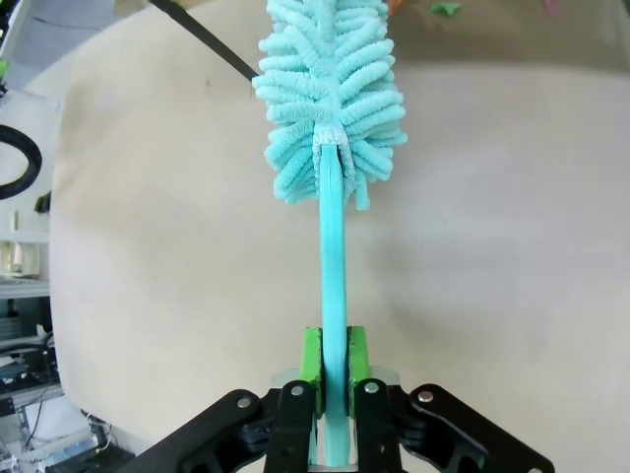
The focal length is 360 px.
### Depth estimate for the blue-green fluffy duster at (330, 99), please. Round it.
Close to 0.13 m.

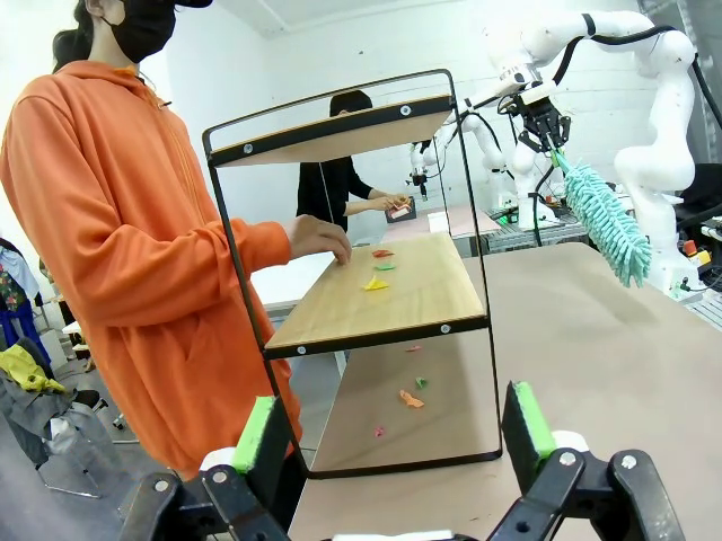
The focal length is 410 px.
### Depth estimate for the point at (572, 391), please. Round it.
Close to 0.44 m.

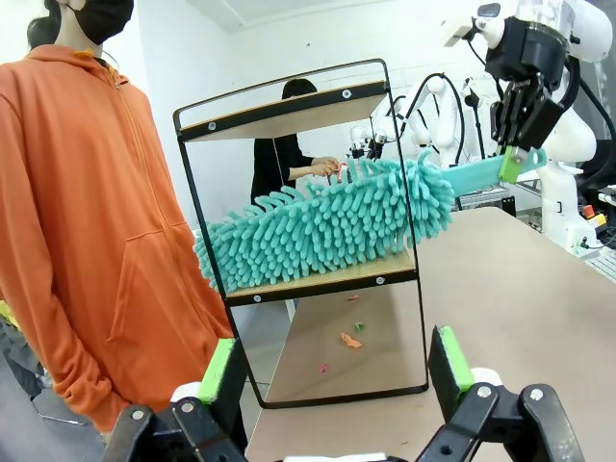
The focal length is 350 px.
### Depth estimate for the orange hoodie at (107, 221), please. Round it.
Close to 0.48 m.

